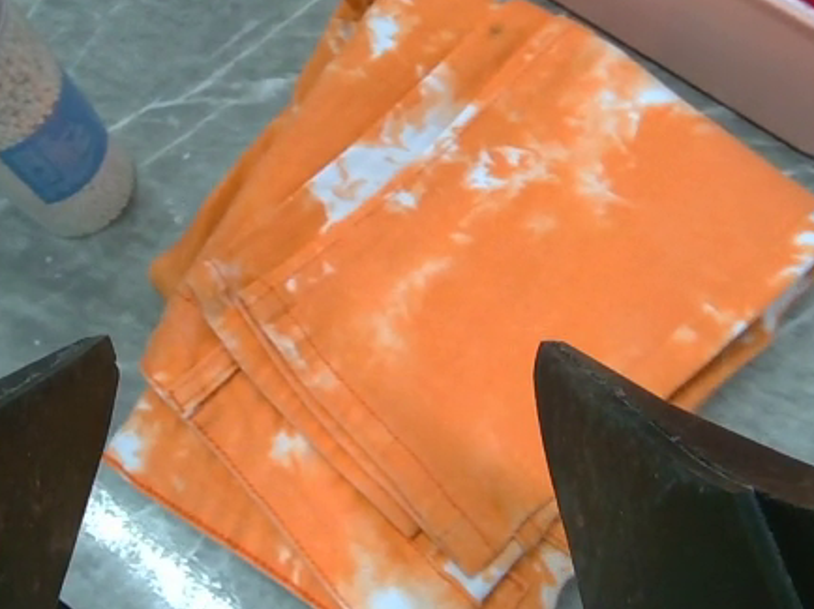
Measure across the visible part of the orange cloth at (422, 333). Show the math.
Physical size ~ 28.2 cm
Endpoints: (253, 562), (626, 59)
Size in the image = sqrt((626 - 253)**2 + (562 - 59)**2) = 626 px
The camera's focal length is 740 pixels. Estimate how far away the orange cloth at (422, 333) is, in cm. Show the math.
Distance from the camera = focal length * physical size / size in the image = 740 * 28.2 / 626 = 33.3 cm
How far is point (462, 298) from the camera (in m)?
0.324
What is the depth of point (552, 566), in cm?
28.4
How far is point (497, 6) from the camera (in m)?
0.357
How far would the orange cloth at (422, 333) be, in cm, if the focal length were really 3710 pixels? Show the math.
Distance from the camera = focal length * physical size / size in the image = 3710 * 28.2 / 626 = 167.1 cm
